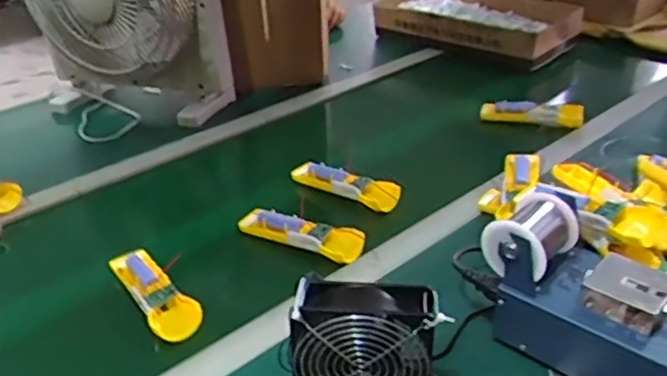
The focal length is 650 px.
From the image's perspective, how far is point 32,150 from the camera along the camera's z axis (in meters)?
1.24

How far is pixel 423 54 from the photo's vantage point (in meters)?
1.27

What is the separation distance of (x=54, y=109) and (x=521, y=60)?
2.866ft

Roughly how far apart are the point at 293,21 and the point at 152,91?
0.30 meters

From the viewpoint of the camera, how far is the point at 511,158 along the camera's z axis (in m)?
0.84

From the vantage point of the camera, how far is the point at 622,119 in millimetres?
935

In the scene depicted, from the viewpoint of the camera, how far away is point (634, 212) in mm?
650

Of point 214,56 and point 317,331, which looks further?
point 214,56

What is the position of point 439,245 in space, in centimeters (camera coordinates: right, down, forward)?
(12.4, 6.8, 75.7)

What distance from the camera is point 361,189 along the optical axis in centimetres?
86.9

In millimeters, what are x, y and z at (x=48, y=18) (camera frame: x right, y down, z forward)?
(-494, -293, 1119)

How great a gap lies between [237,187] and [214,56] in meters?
0.23

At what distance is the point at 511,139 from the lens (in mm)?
1087

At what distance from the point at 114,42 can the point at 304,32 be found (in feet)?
1.10

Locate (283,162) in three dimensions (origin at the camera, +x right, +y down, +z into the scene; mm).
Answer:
(-90, -45, 1157)

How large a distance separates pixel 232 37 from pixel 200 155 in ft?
0.82

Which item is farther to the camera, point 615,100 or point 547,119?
point 615,100

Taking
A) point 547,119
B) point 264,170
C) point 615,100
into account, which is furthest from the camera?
point 615,100

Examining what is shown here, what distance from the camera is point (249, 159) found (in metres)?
1.13

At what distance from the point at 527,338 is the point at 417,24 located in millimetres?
882

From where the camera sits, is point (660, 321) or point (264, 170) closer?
point (660, 321)

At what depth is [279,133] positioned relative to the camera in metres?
1.16

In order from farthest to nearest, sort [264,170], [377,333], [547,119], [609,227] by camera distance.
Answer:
[264,170]
[547,119]
[609,227]
[377,333]
